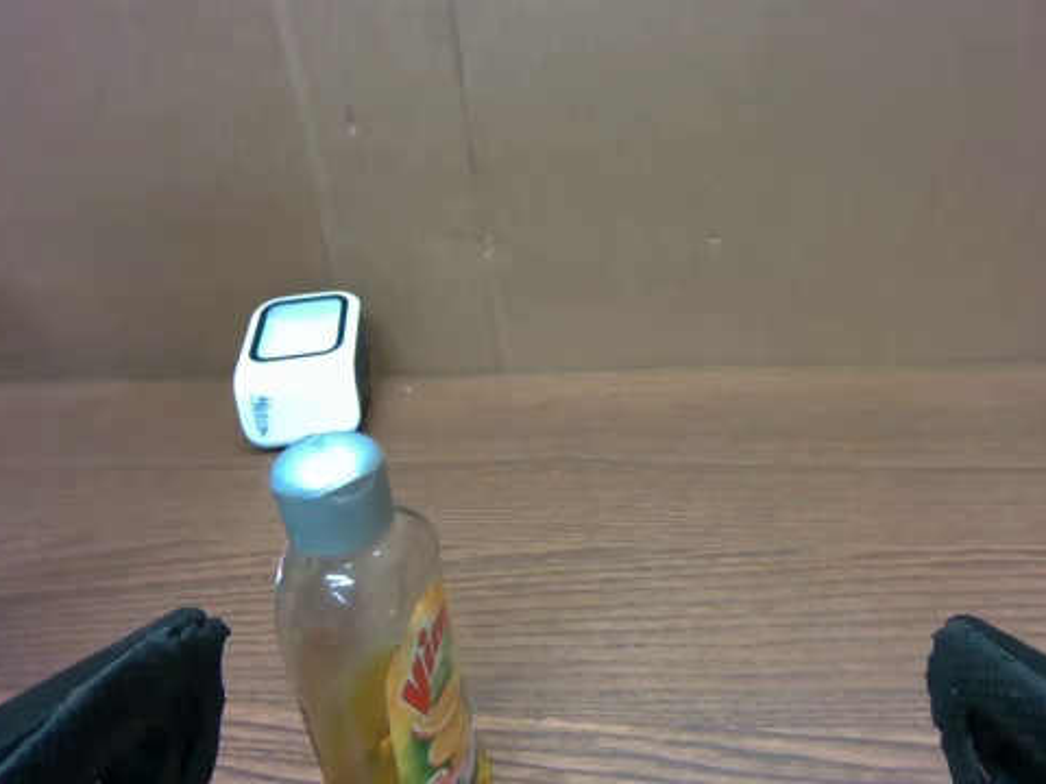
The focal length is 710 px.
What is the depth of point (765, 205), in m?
0.569
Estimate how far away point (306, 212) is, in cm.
62.0
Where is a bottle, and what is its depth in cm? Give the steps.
Pixel: (365, 630)
Endpoints: (277, 637), (445, 598)
Apparent size = √((445 − 277)² + (637 − 598)²) = 172 px
Physical size ≈ 4.9 cm
Depth = focal length × physical size ÷ apparent size = 710 × 4.9 ÷ 172 = 20.2 cm
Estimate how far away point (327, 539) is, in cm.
19.6
